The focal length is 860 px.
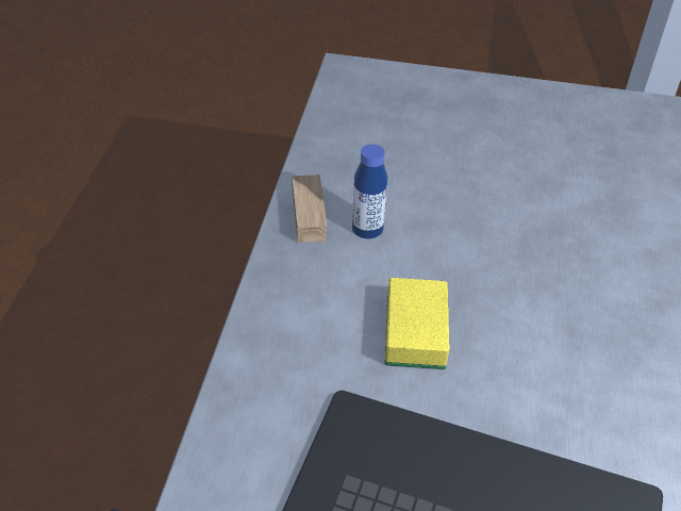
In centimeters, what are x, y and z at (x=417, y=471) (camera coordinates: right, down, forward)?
(8.0, 22.2, 88.6)

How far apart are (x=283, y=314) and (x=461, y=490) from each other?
12.20 inches

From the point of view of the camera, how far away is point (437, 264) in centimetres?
111.7

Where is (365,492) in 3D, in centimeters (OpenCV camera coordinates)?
(2.5, 23.9, 86.6)

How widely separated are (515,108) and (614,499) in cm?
69.8

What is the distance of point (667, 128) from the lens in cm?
134.4

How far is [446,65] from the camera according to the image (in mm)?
2717

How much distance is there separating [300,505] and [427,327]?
0.26m

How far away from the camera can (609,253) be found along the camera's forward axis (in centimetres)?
113.9

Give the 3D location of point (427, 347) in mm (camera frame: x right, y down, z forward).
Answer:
(98, 104, 971)

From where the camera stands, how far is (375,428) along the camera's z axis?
0.92 m

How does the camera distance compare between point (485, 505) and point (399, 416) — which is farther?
point (399, 416)

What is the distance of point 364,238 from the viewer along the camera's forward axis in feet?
3.76

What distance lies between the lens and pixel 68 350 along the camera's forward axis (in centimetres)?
186.7

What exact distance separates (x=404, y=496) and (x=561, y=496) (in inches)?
6.26

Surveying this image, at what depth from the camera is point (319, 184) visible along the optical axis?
3.878ft

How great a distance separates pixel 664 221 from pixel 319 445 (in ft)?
1.98

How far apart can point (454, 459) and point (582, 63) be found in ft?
6.99

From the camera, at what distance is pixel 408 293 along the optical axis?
3.376 feet
